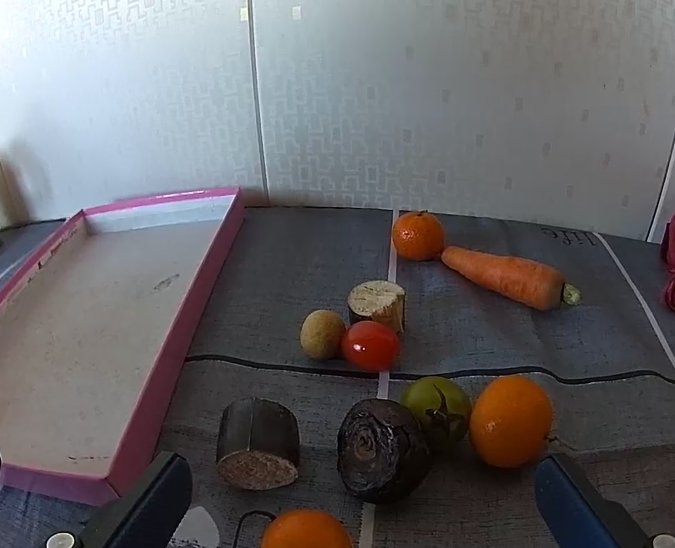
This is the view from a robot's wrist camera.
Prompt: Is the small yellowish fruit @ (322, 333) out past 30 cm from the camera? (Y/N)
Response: N

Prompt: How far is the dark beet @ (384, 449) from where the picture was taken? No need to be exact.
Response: 15 cm

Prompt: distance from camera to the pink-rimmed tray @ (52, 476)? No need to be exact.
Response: 13 cm

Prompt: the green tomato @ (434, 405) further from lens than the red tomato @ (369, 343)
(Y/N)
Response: N

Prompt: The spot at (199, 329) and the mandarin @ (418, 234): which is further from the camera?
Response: The mandarin @ (418, 234)

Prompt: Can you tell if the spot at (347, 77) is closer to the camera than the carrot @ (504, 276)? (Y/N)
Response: N

